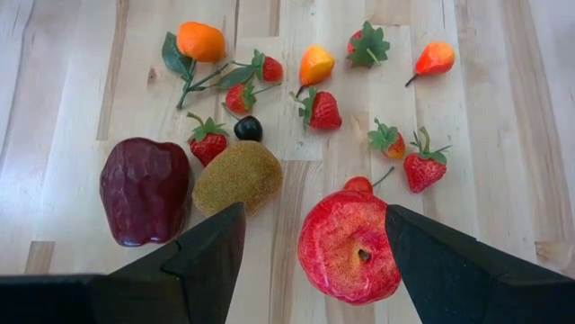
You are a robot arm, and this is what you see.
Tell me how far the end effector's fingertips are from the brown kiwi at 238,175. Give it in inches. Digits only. 4.5
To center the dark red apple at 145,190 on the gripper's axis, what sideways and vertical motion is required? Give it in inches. left by 4.5 and down by 1.3
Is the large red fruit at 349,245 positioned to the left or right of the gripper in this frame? right
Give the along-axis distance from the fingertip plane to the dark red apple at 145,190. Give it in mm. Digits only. 92
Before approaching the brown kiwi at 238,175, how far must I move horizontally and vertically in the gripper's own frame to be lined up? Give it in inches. left by 1.9 and down by 1.0
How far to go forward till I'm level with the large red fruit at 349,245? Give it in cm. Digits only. 6.0
